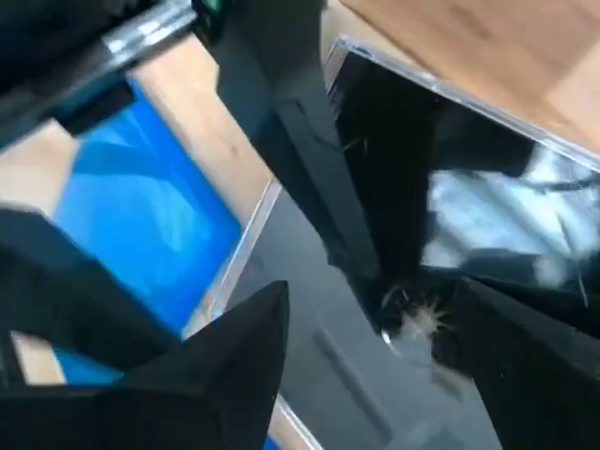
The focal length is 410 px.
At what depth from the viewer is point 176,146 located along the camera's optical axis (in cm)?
19.9

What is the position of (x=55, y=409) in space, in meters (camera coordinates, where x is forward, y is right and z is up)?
(0.036, -0.021, -0.016)

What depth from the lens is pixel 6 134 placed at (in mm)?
96

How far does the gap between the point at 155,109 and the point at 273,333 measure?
170mm

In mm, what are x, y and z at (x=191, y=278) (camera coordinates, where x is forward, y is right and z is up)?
(185, -48, -24)

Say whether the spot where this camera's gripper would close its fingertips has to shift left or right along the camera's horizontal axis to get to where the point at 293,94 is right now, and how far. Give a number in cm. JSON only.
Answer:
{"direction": "left", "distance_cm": 2.2}

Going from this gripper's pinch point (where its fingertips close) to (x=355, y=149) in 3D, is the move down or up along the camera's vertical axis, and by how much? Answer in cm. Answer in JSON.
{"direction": "up", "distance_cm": 4.5}

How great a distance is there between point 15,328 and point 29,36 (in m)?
0.060

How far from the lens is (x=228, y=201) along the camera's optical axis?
18.0 cm

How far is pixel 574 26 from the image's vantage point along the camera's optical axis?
97mm

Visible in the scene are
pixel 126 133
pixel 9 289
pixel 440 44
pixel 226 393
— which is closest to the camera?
pixel 226 393

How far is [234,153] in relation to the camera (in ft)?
0.585

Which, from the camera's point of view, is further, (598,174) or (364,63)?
(364,63)

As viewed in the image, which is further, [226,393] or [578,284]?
[578,284]

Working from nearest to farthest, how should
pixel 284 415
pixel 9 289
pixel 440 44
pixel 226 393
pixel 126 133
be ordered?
pixel 226 393 < pixel 9 289 < pixel 440 44 < pixel 284 415 < pixel 126 133

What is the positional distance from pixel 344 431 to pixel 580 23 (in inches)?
5.61

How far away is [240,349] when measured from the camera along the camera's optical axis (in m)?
0.068

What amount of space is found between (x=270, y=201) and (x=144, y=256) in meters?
0.084

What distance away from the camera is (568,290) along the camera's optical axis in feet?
0.314

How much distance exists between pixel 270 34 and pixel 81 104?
0.052 meters

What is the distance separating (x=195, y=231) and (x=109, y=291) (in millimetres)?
86

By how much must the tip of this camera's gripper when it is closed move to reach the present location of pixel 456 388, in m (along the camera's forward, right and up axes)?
(0.006, 0.026, -0.029)

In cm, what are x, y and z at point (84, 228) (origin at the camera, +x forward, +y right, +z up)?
(25.5, -12.9, -0.2)

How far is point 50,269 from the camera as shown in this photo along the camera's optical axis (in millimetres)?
86

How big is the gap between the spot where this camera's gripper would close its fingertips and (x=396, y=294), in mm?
22

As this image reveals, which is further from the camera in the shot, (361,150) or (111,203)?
(111,203)

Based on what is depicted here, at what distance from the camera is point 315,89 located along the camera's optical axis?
0.099 meters
